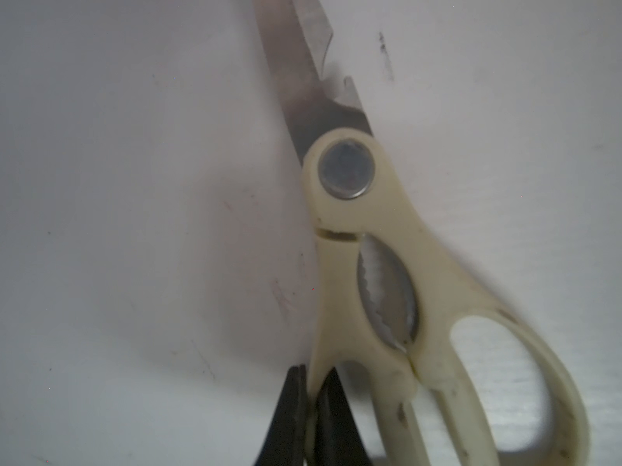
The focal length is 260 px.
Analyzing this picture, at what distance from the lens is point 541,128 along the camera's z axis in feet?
0.240

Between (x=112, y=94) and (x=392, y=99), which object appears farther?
(x=112, y=94)

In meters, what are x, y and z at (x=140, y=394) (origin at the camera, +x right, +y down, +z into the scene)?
(-0.077, 0.068, 0.119)

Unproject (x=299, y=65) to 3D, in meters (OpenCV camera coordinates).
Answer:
(-0.003, -0.046, 0.076)

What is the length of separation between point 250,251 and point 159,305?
0.048 m

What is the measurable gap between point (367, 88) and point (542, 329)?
8.8 centimetres

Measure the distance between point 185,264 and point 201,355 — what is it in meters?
0.036

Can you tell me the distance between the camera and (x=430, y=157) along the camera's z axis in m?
0.081

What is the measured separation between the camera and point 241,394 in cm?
10.8

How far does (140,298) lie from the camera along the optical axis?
0.113 m

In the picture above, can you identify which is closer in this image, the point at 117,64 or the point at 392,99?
the point at 392,99

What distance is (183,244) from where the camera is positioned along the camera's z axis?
0.346 feet

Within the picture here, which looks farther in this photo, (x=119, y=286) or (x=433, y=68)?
(x=119, y=286)

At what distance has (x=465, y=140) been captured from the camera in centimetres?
7.8

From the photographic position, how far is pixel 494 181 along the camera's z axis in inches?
3.05

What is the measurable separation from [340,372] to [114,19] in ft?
0.502

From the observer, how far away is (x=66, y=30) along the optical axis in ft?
0.352

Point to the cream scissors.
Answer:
(352,250)
